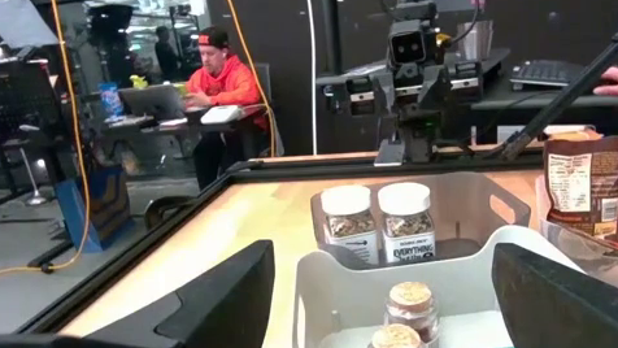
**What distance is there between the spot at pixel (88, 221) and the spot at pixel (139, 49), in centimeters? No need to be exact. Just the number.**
160

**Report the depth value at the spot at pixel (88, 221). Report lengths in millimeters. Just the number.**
2695

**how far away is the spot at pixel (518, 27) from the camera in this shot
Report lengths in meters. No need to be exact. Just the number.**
2.75

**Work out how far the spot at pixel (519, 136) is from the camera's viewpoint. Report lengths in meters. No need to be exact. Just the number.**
0.70

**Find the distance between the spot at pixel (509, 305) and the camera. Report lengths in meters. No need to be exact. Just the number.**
0.09

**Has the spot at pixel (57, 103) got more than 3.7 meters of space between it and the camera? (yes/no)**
no

